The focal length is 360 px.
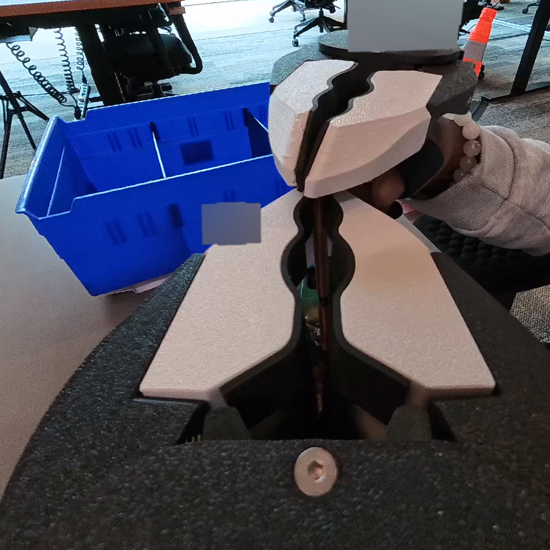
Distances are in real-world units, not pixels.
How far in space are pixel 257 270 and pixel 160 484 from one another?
0.048m

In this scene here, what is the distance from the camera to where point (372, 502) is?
0.051 m

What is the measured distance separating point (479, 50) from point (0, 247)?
1.453 meters

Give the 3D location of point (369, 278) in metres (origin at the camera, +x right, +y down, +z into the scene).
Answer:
(0.024, 0.000, 0.086)

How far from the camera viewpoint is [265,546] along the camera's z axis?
0.049m

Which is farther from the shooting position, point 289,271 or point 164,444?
point 289,271

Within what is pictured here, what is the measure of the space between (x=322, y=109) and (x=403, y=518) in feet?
0.377

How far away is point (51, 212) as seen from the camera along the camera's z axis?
12.28 inches

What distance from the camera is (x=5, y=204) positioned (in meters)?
0.492

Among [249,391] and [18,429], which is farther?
[18,429]

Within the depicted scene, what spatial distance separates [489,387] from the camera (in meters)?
0.064

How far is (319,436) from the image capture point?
258 millimetres

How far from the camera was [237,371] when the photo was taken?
0.072 meters

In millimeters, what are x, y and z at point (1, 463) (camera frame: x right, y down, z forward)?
(-170, 114, 279)

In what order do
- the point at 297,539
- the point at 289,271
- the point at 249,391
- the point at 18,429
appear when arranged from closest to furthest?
the point at 297,539 < the point at 249,391 < the point at 289,271 < the point at 18,429

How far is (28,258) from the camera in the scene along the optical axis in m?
0.415

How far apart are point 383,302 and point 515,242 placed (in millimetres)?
278

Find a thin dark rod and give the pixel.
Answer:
(321,259)
